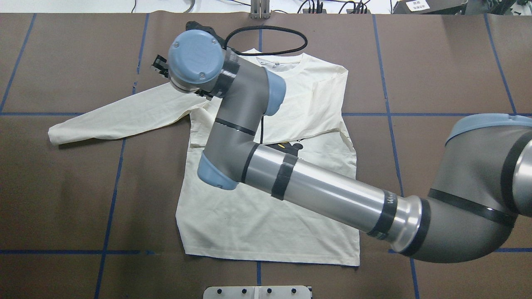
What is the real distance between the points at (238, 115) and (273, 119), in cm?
42.4
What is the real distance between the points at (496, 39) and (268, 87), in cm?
100.9
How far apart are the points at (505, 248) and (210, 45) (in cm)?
89.0
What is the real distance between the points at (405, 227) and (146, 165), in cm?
68.8
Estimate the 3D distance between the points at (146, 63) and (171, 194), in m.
0.454
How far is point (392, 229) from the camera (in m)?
0.434
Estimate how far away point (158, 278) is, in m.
0.732
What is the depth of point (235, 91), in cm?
47.1
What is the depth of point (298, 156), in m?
0.848
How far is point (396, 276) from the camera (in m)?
0.739
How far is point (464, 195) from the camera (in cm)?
41.1
